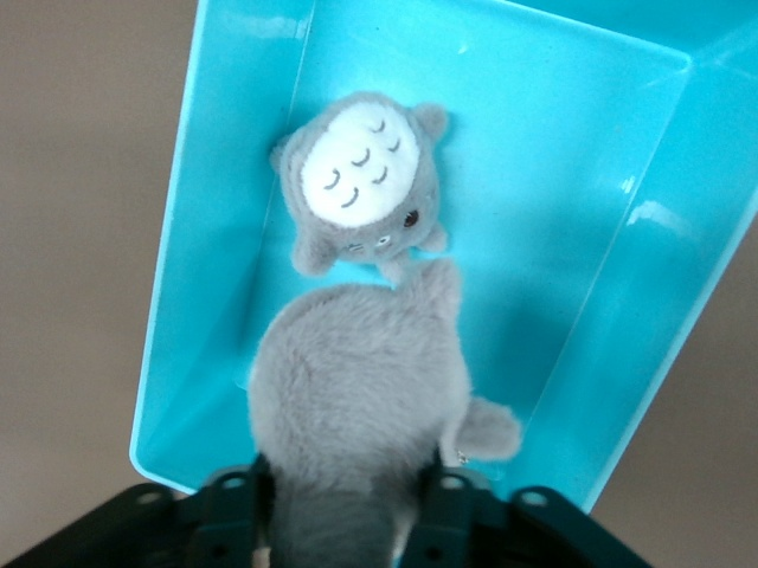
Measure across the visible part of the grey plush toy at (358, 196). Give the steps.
Physical span ~ 9.0 cm
Endpoints: (358, 261), (359, 92)
Span in the image = sqrt((359 - 358)**2 + (261 - 92)**2) = 169 px
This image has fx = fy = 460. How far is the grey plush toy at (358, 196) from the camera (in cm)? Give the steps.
Depth = focal length * physical span / span in the image = 460 * 9.0 / 169 = 24.5 cm
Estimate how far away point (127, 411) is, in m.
0.379
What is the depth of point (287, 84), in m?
0.277
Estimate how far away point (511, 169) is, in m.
0.282
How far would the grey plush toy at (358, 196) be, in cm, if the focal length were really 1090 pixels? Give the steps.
Depth = focal length * physical span / span in the image = 1090 * 9.0 / 169 = 58.0 cm
